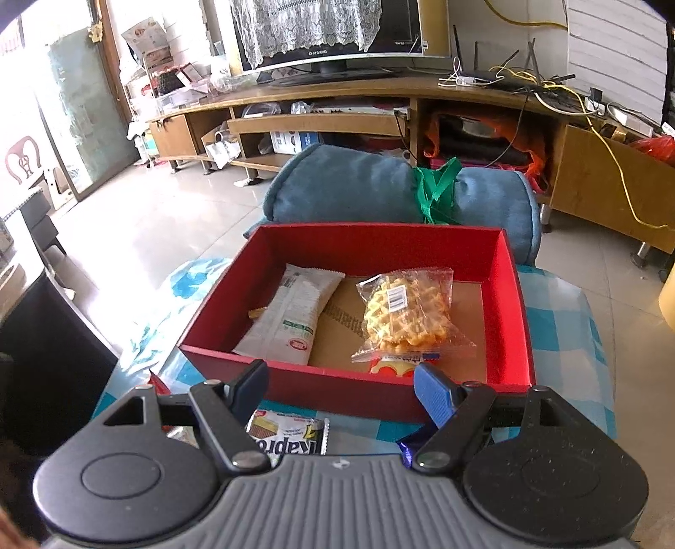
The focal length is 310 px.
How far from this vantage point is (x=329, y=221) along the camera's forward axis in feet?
1.177

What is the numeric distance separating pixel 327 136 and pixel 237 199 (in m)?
0.449

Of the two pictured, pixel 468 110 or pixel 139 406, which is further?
pixel 468 110

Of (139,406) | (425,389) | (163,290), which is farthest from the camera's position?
(163,290)

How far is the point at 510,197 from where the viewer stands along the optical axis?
1.158ft

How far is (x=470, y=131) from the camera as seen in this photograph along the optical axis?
0.758m

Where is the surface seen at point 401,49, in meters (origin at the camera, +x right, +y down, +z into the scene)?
(0.188, -0.761, 0.747)

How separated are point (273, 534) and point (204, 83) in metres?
1.577

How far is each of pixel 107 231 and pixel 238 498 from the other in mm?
1811

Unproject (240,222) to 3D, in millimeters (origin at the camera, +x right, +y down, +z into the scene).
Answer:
(-352, -249, 1044)

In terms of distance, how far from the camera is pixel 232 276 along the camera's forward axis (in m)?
0.320

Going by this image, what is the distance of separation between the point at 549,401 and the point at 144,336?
43.7 cm

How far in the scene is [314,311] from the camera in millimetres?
314

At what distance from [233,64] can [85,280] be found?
1.145 meters

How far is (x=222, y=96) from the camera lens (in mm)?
1089

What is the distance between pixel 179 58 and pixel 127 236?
1.118 m

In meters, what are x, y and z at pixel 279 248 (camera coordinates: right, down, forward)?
(-0.075, -0.055, 0.378)

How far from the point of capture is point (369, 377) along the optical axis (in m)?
0.202

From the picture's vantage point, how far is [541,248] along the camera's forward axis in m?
0.763

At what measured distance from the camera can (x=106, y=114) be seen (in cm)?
179.2

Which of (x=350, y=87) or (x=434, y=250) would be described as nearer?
(x=434, y=250)

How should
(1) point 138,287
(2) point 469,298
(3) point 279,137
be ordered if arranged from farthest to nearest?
(3) point 279,137, (1) point 138,287, (2) point 469,298

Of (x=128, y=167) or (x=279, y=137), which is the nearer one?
(x=279, y=137)
